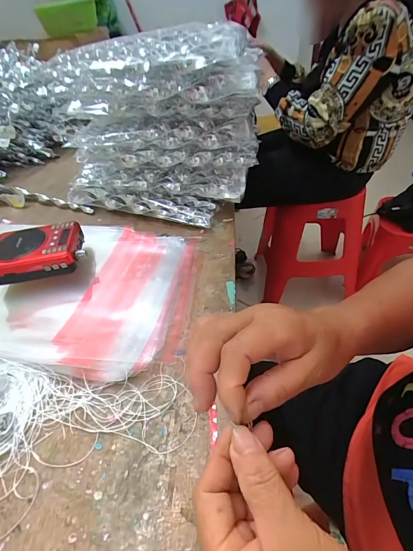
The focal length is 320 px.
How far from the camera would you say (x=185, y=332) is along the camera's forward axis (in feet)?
1.252

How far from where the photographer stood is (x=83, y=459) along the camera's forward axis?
290mm

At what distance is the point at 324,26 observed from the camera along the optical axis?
3.445 ft

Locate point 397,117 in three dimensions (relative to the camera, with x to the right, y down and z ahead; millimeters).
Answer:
(501, -414, 833)

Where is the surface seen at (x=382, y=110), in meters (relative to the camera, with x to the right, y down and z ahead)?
(0.452, -0.424, 0.819)

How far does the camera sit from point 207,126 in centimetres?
53.1

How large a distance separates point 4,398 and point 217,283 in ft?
0.901

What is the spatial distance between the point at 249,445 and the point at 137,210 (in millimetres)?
469

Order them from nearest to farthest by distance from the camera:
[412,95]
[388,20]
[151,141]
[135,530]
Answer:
1. [135,530]
2. [151,141]
3. [388,20]
4. [412,95]

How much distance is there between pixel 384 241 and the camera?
3.985 ft

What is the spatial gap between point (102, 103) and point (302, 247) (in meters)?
1.237

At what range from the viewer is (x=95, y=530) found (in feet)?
0.823

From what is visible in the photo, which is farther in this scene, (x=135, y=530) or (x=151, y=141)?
(x=151, y=141)

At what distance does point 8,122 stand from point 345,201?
0.973 m

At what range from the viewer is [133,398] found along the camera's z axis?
0.324 metres

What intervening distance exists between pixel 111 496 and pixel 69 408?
9.7 centimetres

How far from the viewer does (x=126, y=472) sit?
27.8 centimetres

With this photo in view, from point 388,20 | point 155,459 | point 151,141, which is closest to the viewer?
point 155,459

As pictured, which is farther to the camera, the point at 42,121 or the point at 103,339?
the point at 42,121

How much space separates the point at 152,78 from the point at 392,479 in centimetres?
55.0

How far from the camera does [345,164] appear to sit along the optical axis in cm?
92.0

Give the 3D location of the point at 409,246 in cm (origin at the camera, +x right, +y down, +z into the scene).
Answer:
(75.0, -10.7, 117.4)

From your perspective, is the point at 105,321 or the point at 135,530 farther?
the point at 105,321
